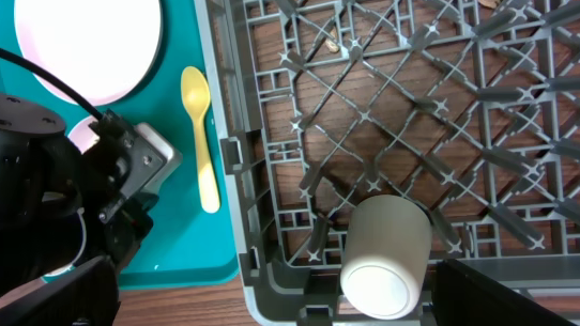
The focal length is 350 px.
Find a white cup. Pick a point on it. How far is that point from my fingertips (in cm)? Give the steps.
Where the fingertips would meet: at (273, 276), depth: about 9.5 cm
White cup: at (390, 227), depth: about 27.5 cm
Ahead = object depth - fingertip depth = 27.5 - 9.5 = 18.0 cm
Right of the fingertips: about 9.2 cm
Down from the fingertips: about 2.7 cm
Total distance = sqrt(ahead^2 + right^2 + down^2) = sqrt(18.0^2 + 9.2^2 + 2.7^2) = 20.4 cm
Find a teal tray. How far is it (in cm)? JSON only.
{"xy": [185, 257], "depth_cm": 41.3}
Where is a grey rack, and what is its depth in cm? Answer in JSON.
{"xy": [547, 181], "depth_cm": 30.3}
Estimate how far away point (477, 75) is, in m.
0.302
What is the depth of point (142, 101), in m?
0.396
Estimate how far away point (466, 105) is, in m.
0.311
